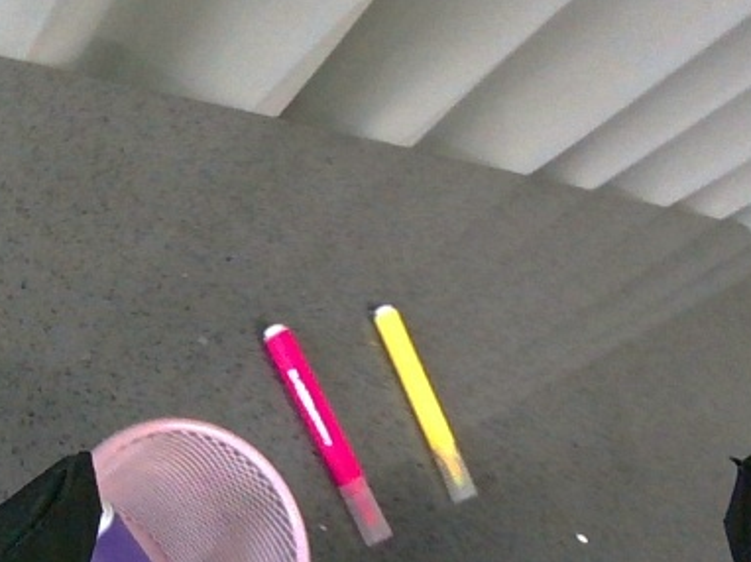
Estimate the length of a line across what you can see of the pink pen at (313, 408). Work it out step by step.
Real size: about 13.3 cm
Edge pixels: (273, 327), (380, 542)
Size in the image = sqrt((380 - 273)^2 + (542 - 327)^2) = 240 px
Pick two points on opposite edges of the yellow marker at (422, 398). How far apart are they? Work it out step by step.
Real size: about 13.2 cm
Edge pixels: (382, 307), (466, 498)
Size in the image = sqrt((466 - 382)^2 + (498 - 307)^2) = 209 px
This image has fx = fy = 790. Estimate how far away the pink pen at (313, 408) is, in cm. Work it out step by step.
Distance = focal length * real size / size in the image = 790 * 13.3 / 240 = 43.8 cm
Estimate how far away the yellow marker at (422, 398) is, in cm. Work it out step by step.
Distance = focal length * real size / size in the image = 790 * 13.2 / 209 = 49.9 cm
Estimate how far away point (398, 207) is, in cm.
60.3
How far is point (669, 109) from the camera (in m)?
0.72
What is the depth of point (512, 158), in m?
0.73
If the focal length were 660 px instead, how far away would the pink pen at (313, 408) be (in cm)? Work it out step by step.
Distance = focal length * real size / size in the image = 660 * 13.3 / 240 = 36.6 cm
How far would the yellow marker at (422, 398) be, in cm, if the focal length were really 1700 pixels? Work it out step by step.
Distance = focal length * real size / size in the image = 1700 * 13.2 / 209 = 107.4 cm
